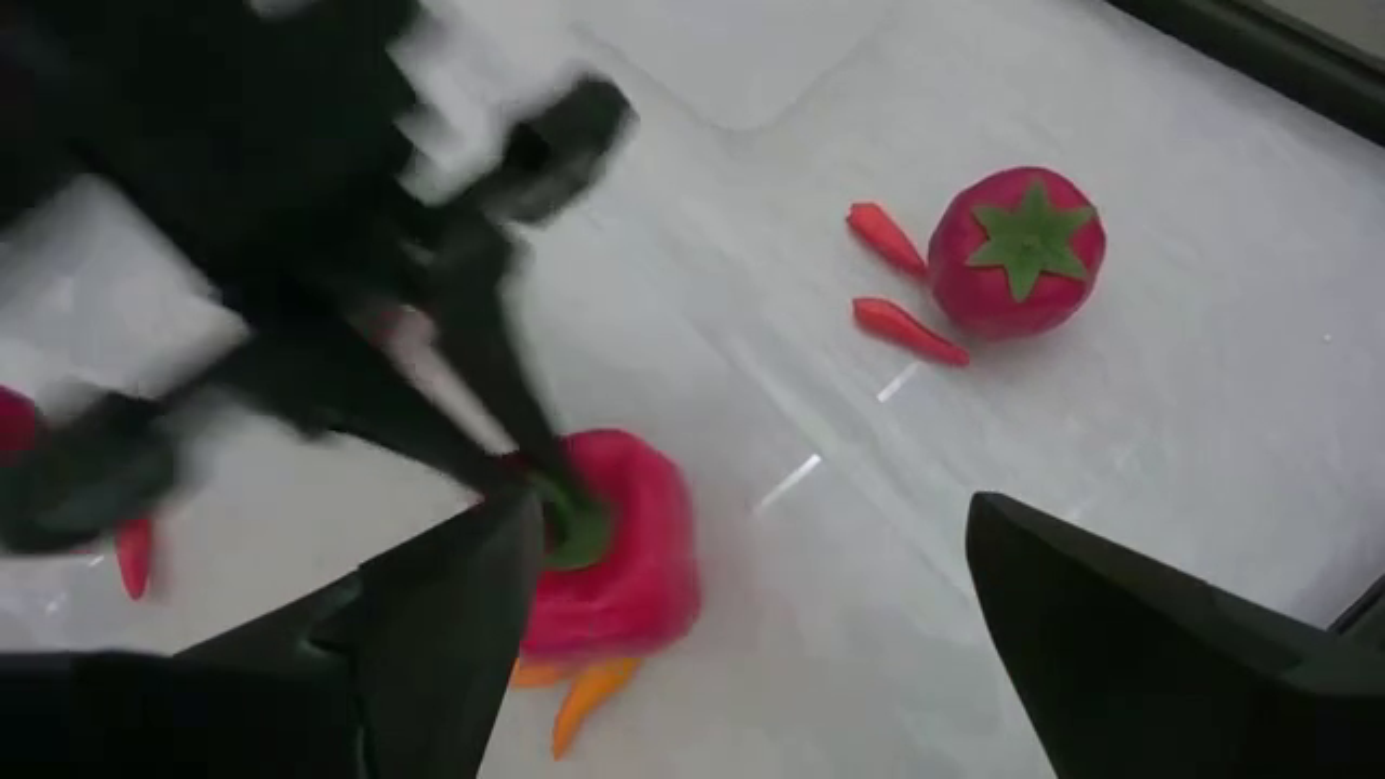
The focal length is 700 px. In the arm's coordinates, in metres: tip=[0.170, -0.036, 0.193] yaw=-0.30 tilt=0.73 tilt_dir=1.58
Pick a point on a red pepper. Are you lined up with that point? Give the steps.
Red pepper: at (881, 317)
Where the gripper would land if it went straight down: (851, 591)
Gap right in the image ≈ 0.021 m
Gap up in the image ≈ 0.121 m
Image right, in the arm's axes = (cos(yaw), sin(yaw)) = (cos(-0.30), sin(-0.30)) = (0.955, -0.296)
Image up, in the arm's axes = (-sin(yaw), cos(yaw)) = (0.296, 0.955)
Move = gap right · image right + gap up · image up = 0.021 · (0.955, -0.296) + 0.121 · (0.296, 0.955) = (0.056, 0.109) m
Goal = tip + move = (0.170, -0.036) + (0.056, 0.109) = (0.226, 0.073) m
Length of the move = √(0.056² + 0.109²) = 0.123 m
Lined up (within 0.02 m)? 0.123 ≥ 0.02, so no
